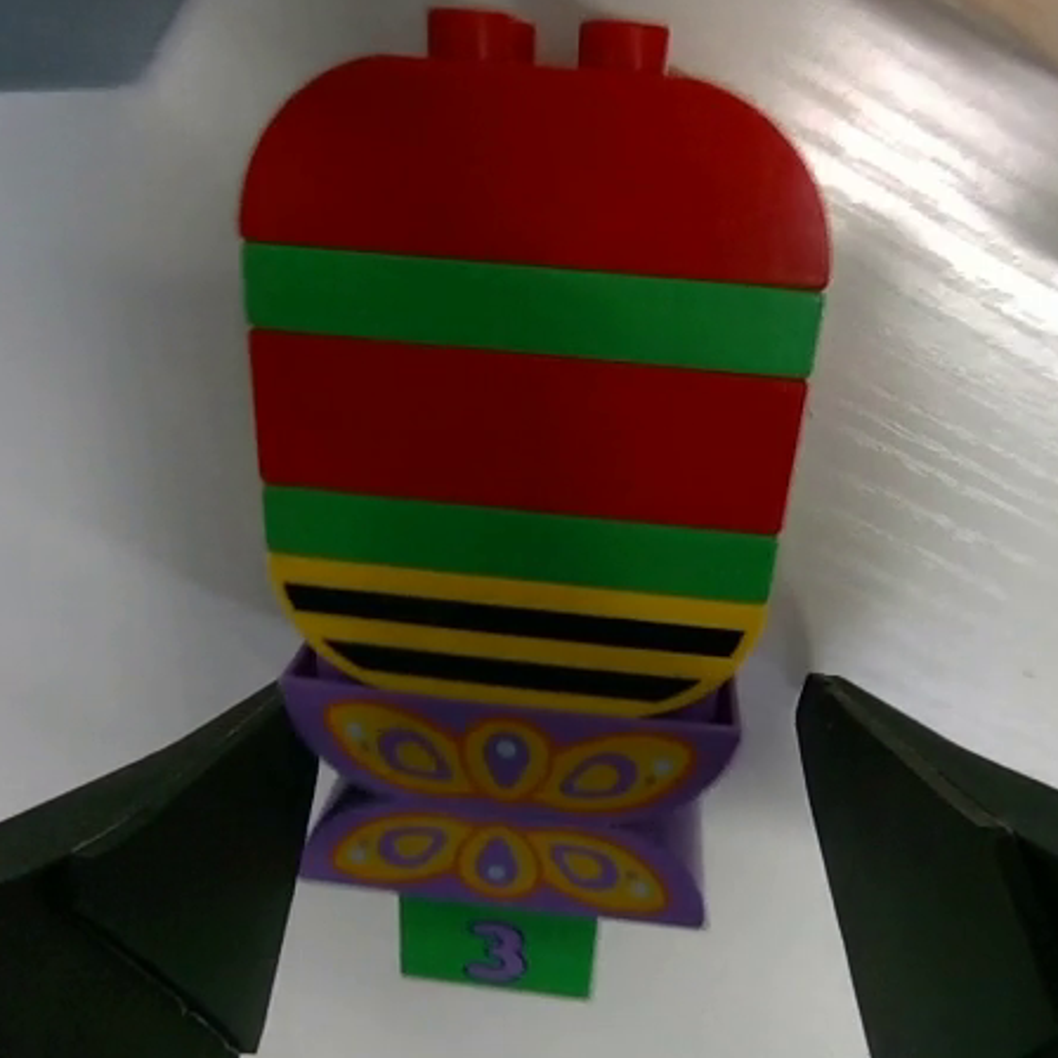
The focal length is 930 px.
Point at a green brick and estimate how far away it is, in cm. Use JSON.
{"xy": [520, 950], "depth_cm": 14.5}
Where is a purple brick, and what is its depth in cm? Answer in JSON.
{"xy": [461, 754], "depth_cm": 12.6}
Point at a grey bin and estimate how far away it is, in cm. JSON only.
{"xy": [100, 34], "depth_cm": 11.1}
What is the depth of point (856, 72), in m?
0.114
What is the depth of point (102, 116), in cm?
12.3
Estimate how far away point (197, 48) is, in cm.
11.8
